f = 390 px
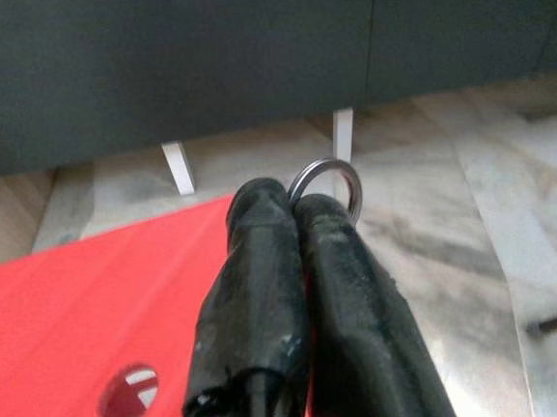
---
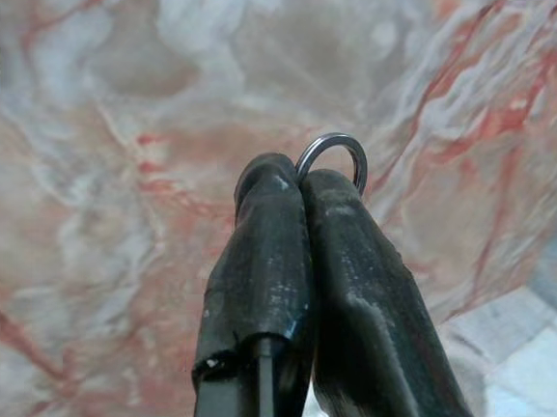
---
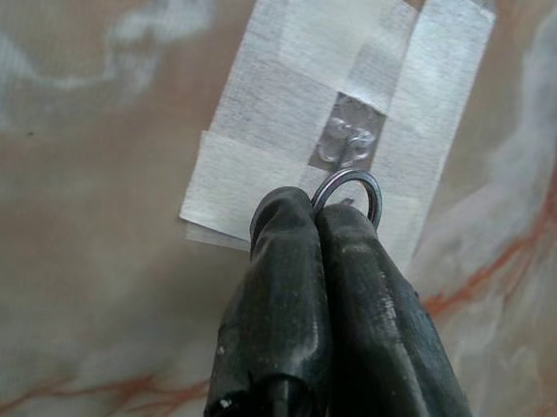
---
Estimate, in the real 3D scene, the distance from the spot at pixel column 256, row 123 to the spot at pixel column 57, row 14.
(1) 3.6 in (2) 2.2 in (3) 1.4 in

2

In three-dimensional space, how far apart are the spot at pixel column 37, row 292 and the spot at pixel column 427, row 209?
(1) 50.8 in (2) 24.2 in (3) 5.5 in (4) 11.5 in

3

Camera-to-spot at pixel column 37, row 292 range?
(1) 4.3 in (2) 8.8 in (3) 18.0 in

1

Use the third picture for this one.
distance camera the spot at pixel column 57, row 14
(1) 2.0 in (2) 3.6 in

2

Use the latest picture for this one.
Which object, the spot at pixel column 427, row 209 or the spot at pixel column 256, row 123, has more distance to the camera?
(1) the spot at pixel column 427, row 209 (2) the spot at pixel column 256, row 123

1

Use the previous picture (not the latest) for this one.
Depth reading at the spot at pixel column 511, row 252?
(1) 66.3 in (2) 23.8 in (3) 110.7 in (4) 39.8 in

2

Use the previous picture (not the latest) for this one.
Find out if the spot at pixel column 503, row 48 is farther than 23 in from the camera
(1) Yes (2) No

2

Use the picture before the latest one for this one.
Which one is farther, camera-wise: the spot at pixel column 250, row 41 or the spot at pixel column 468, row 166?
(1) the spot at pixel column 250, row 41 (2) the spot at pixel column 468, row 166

2

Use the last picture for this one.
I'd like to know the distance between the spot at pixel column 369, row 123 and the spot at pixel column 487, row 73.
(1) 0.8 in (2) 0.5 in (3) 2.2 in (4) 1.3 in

3

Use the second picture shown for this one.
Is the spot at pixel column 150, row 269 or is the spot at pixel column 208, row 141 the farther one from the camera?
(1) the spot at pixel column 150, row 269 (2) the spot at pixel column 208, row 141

1

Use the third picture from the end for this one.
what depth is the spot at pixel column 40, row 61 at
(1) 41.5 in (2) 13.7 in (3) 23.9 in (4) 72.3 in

3

